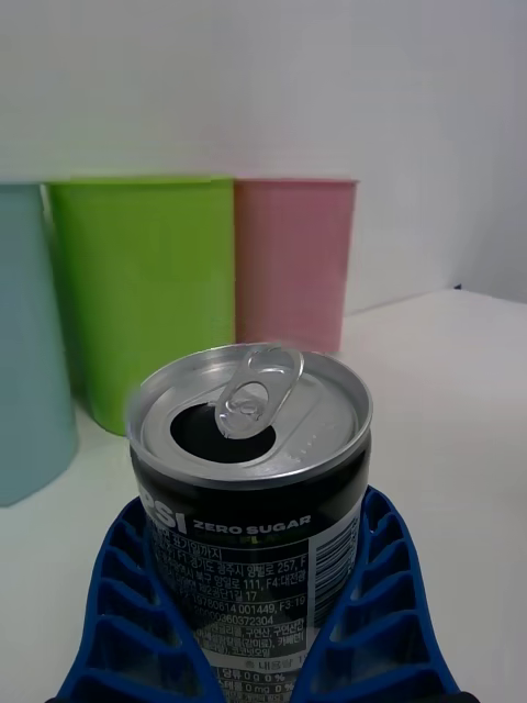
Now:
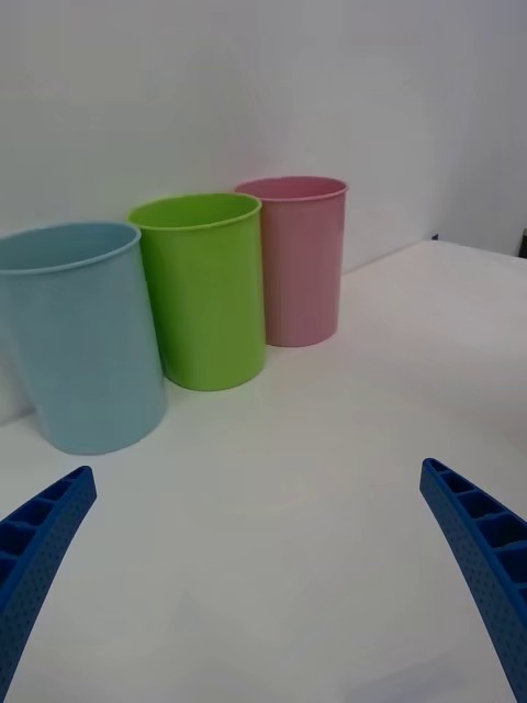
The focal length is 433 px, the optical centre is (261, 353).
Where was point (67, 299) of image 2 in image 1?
out of view
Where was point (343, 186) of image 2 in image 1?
[351, 183]
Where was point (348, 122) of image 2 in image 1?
[362, 130]
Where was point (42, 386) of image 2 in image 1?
out of view
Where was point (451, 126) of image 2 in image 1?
[479, 162]
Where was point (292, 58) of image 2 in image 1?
[296, 37]
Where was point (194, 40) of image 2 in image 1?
out of view
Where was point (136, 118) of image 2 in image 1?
[80, 60]
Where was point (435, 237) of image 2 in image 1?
[458, 287]
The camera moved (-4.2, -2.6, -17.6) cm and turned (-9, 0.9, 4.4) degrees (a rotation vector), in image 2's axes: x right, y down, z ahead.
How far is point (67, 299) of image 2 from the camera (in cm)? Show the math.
Same point in image 1: out of view, so can't triangulate
Depth: about 38.9 cm
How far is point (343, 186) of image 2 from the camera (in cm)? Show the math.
Same point in image 1: (351, 183)
Lens distortion: small
Corrected for the turn = (351, 183) rotated by (9, -0.9, -4.4) degrees = (334, 92)
Disparity in y = 92 - 186 = -94 px
Pixels from centre = 92 - 353 = -261 px
Depth = (focal length * move down - pixels from centre * move ahead) / disparity = (433 * (-2.6) - (-261) * (-17.6)) / (-94) = (-1125.8 - 4593.6) / (-94) = -5719.4 / (-94) = 60.8 cm
